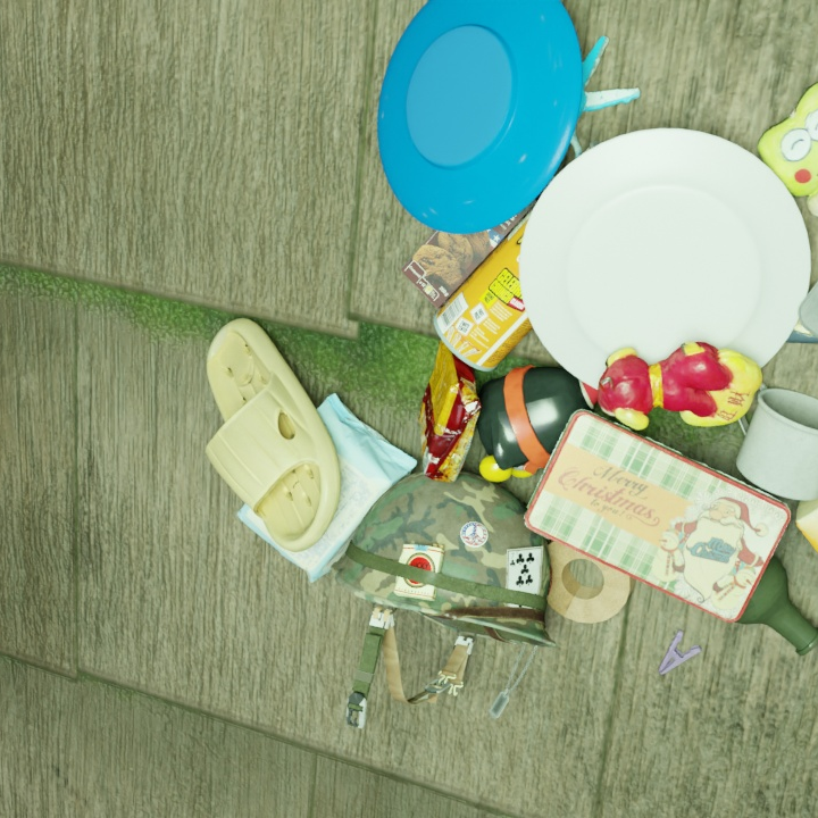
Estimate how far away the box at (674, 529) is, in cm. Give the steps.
Endpoints: (548, 460), (768, 563)
Actual size ≈ 20.7 cm
Size in the image = √((768 - 548)² + (563 - 460)²) = 243 px
Focal length ≈ 1040 px
Depth = focal length · actual size / size in the image = 1040 · 20.7 / 243 = 88.6 cm
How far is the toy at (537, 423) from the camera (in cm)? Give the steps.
Endpoints: (527, 365), (527, 477)
Actual size ≈ 10.2 cm
Size in the image = 477 - 365 = 112 px
Depth = focal length · actual size / size in the image = 1040 · 10.2 / 112 = 94.7 cm
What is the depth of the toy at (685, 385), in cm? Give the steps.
Endpoints: (586, 390), (762, 383)
Actual size ≈ 14.7 cm
Size in the image = √((762 - 586)² + (390 - 383)²) = 176 px
Depth = focal length · actual size / size in the image = 1040 · 14.7 / 176 = 86.9 cm
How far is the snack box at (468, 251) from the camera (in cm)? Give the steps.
Endpoints: (530, 205), (433, 306)
Actual size ≈ 12.9 cm
Size in the image = √((530 - 433)² + (306 - 205)²) = 140 px
Depth = focal length · actual size / size in the image = 1040 · 12.9 / 140 = 95.8 cm
